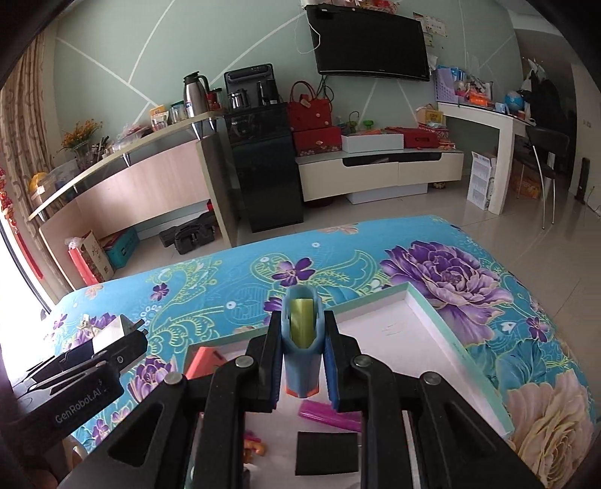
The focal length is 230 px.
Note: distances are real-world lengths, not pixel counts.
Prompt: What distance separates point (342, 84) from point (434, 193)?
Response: Point (342, 84) and point (434, 193) sit about 1.07 m from each other.

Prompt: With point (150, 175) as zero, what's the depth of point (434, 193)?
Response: In this image, point (434, 193) is behind point (150, 175) by roughly 0.35 m.

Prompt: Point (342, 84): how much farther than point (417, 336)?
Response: Point (342, 84) is more remote from the camera than point (417, 336) by 1.03 m.

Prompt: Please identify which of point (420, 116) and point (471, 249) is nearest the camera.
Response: Between point (420, 116) and point (471, 249), the one more in the foreground is point (471, 249).

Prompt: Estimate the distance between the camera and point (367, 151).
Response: From the lens, point (367, 151) is about 1.29 m away.

